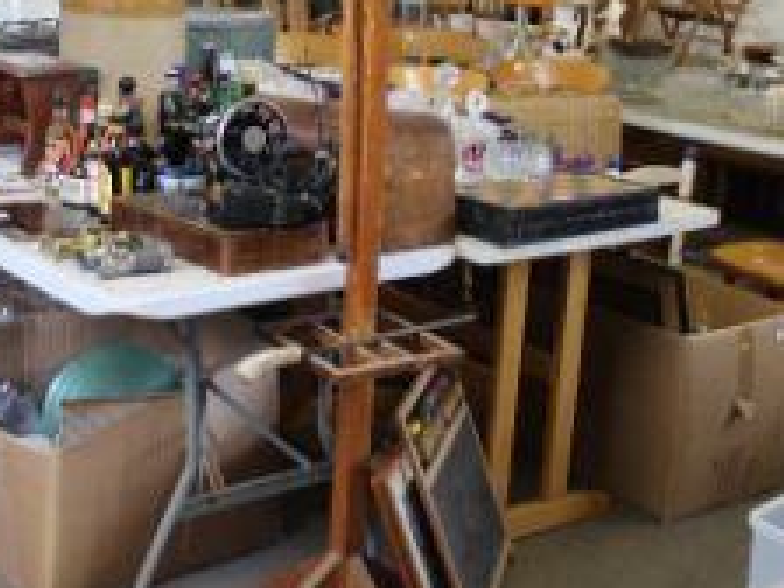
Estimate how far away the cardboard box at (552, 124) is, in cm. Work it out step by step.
Opposite edges: (491, 107), (622, 107)
Real span ≈ 33.5 cm
Apparent span = 622 - 491 = 131 px
Focal length ≈ 1420 px
Depth = focal length · real span / apparent span = 1420 · 33.5 / 131 = 363.1 cm
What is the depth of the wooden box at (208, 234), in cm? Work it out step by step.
Opposite edges: (113, 215), (330, 252)
Real span ≈ 40.0 cm
Apparent span = √((330 - 113)² + (252 - 215)²) = 220 px
Depth = focal length · real span / apparent span = 1420 · 40.0 / 220 = 258.2 cm
